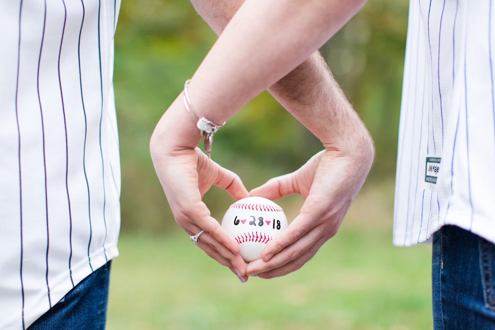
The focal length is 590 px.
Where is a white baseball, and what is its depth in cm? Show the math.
Position in the image: (254, 224)
Opposite edges: (240, 256), (271, 201)
Apparent span = sqrt((271 - 240)^2 + (256 - 201)^2) = 63 px
True span ≈ 8.1 cm
Distance from the camera = focal length * true span / apparent span = 590 * 8.1 / 63 = 75.9 cm
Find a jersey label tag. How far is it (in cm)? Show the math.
Position in the image: (432, 172)
Opposite edges: (429, 189), (434, 155)
Apparent span = sqrt((434 - 429)^2 + (189 - 155)^2) = 34 px
True span ≈ 3.4 cm
Distance from the camera = focal length * true span / apparent span = 590 * 3.4 / 34 = 59.0 cm
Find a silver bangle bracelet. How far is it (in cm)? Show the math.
Position in the image: (201, 123)
Opposite edges: (185, 81), (210, 157)
Apparent span = sqrt((210 - 185)^2 + (157 - 81)^2) = 80 px
True span ≈ 7.5 cm
Distance from the camera = focal length * true span / apparent span = 590 * 7.5 / 80 = 55.3 cm
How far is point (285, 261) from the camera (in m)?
0.653
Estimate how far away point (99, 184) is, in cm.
58.5
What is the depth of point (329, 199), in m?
0.622
